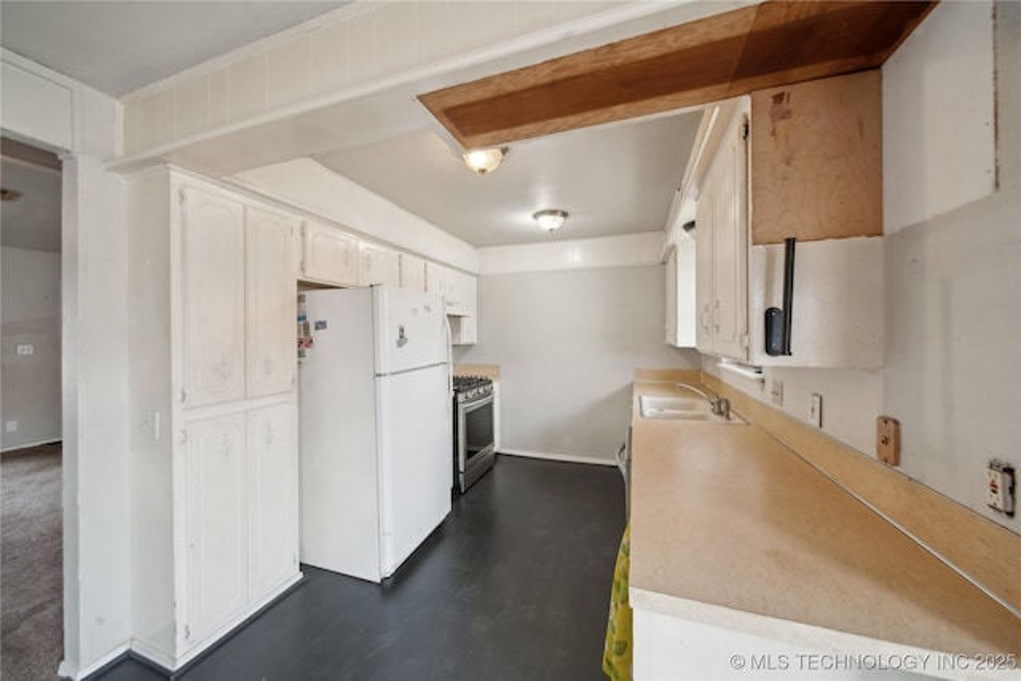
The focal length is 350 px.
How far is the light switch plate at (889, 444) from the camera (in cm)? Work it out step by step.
Opposite edges: (887, 415), (887, 465)
Real span ≈ 12.8 cm
Span in pixels = 465 - 415 = 50 px
Distance from the camera = focal length × real span / span in pixels = 350 × 12.8 / 50 = 89.6 cm
